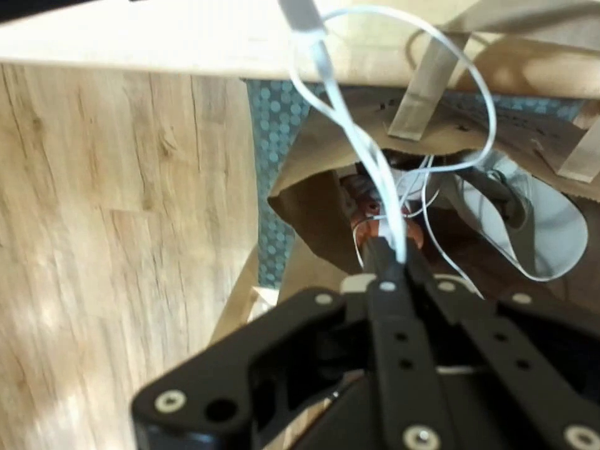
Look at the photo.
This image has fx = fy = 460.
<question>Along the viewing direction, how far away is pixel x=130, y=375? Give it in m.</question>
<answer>Approx. 1.57m.</answer>
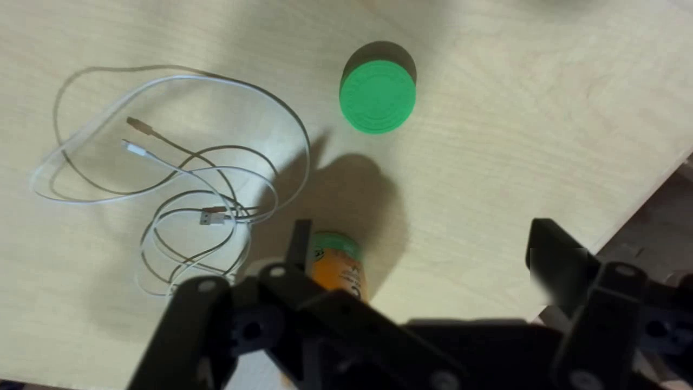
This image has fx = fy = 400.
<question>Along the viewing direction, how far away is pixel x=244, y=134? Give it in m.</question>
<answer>Approx. 0.38m.</answer>
